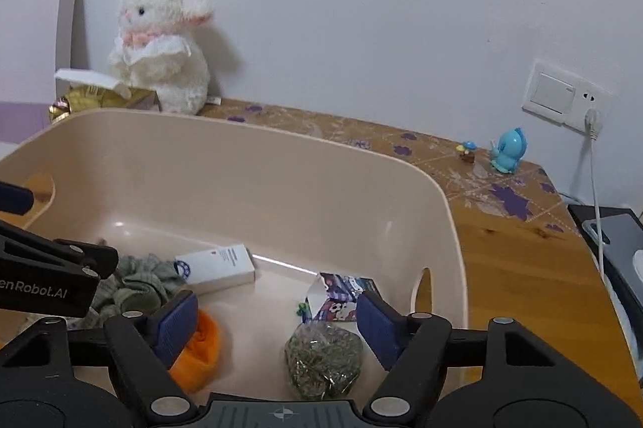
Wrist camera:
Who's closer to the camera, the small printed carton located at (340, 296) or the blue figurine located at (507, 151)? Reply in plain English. Of the small printed carton located at (340, 296) and the blue figurine located at (507, 151), the lower depth value goes to the small printed carton.
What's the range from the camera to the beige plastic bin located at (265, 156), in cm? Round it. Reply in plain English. The beige plastic bin located at (265, 156) is at a depth of 27 cm.
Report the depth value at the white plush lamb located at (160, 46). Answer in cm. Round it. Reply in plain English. The range from the camera to the white plush lamb located at (160, 46) is 45 cm.
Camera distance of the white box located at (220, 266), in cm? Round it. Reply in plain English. The camera sees the white box located at (220, 266) at a depth of 29 cm.
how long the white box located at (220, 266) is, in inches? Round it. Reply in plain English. Measured along its longest side, the white box located at (220, 266) is about 2 in.
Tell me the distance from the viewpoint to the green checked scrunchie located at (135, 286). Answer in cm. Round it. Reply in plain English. The distance between the lens and the green checked scrunchie located at (135, 286) is 24 cm.
